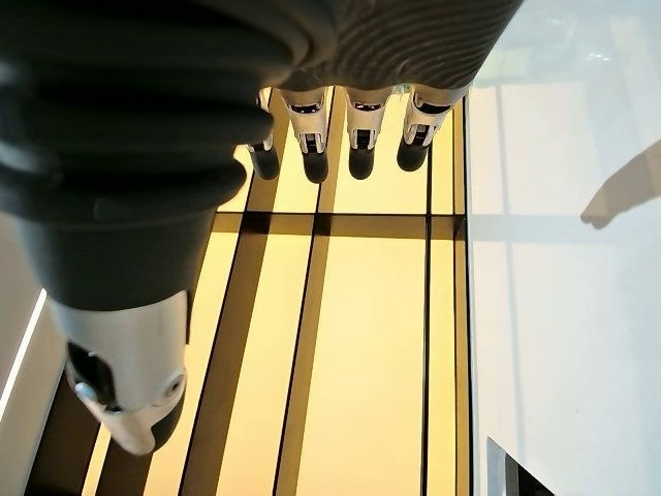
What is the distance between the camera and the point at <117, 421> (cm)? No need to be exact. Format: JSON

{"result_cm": 8}

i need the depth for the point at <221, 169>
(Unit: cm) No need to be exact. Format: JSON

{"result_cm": 7}

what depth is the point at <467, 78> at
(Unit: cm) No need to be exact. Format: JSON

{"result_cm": 10}

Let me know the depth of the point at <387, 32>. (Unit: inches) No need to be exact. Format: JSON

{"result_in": 3}

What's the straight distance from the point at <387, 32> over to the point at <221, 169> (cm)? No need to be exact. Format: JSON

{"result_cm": 5}

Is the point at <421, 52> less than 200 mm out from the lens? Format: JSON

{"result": true}

